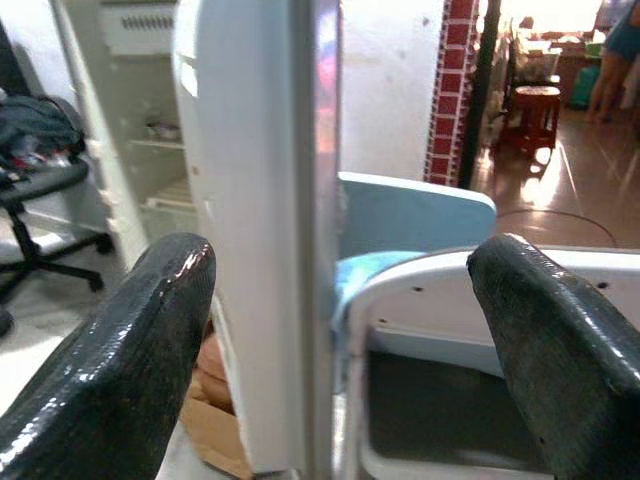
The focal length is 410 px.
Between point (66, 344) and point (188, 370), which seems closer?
point (66, 344)

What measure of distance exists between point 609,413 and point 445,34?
3.280 ft

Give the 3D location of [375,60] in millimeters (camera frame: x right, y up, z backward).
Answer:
(138, 434, -986)

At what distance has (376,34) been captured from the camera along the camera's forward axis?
96.2cm

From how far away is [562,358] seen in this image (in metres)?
0.07

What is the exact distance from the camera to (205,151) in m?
0.37

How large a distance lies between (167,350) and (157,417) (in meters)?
0.01

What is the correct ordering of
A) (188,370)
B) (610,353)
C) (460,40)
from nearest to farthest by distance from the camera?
(610,353)
(188,370)
(460,40)

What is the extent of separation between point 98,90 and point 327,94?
76.5cm

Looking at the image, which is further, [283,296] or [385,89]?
[385,89]

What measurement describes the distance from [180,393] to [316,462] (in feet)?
1.85

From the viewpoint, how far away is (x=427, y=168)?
41.02 inches

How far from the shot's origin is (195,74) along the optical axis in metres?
0.34

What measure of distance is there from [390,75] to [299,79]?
0.72 m

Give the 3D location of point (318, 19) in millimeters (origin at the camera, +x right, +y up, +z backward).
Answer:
(-1, 170, -312)

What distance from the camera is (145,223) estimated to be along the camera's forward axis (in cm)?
105.8

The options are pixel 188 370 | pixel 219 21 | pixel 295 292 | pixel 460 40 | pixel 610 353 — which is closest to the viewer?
pixel 610 353

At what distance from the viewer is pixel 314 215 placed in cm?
39.4

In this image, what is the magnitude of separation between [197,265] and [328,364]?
416 millimetres

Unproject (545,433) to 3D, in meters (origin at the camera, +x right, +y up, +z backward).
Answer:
(0.041, -0.036, -0.072)

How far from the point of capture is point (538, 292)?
75 mm

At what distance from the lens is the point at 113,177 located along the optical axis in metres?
0.96

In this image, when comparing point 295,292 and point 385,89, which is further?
point 385,89
